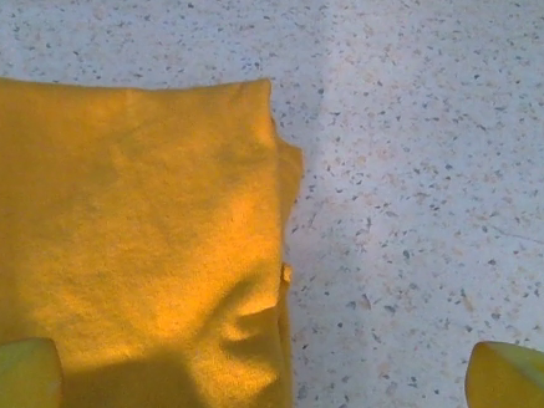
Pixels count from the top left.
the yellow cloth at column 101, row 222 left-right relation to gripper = left
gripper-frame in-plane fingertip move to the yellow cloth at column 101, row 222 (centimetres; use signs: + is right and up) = [-6.2, -2.2]
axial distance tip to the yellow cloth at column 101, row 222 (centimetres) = 9.1
